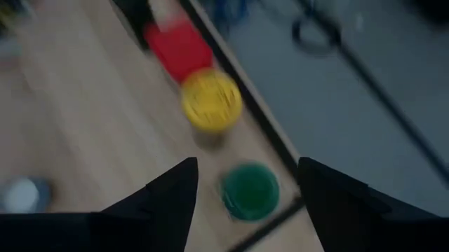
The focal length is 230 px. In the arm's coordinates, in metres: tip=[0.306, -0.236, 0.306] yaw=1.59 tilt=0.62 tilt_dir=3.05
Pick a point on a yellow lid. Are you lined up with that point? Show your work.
Yellow lid: pixel (212, 106)
Spot straight below the gripper: (224, 177)
Offset right in the picture ≈ -0.017 m
Offset up in the picture ≈ 0.048 m
Picture right, in the arm's axes = (cos(yaw), sin(yaw)) = (cos(1.59), sin(1.59)) = (-0.019, 1.000)
Picture up, in the arm's axes = (-sin(yaw), cos(yaw)) = (-1.000, -0.019)
Move = offset right × picture right + offset up × picture up = -0.017 × (-0.019, 1.000) + 0.048 × (-1.000, -0.019) = (-0.048, -0.018) m
Goal = tip + move = (0.306, -0.236) + (-0.048, -0.018) = (0.258, -0.254) m
Length of the move = √((-0.048)² + (-0.018)²) = 0.051 m
Lined up (within 0.02 m)? 0.051 ≥ 0.02, so no
